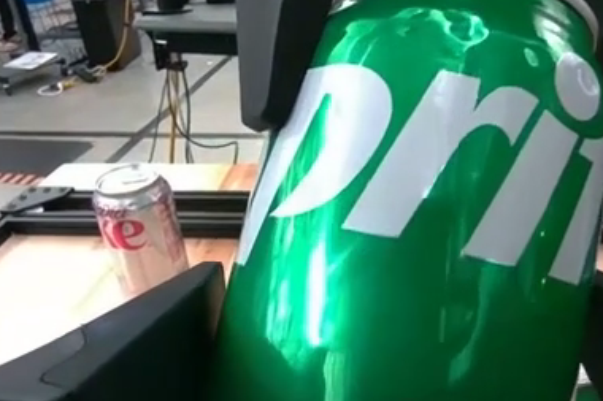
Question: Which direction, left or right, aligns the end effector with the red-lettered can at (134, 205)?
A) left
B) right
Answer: A) left

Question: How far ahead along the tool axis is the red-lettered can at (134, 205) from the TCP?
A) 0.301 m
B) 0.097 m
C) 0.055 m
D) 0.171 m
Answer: A) 0.301 m

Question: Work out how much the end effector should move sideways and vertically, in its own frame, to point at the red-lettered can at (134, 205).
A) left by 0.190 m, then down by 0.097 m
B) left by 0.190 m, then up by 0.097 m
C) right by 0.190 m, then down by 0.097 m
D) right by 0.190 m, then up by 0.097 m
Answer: A) left by 0.190 m, then down by 0.097 m

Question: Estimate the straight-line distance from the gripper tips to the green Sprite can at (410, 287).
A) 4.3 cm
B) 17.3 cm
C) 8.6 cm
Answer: A) 4.3 cm

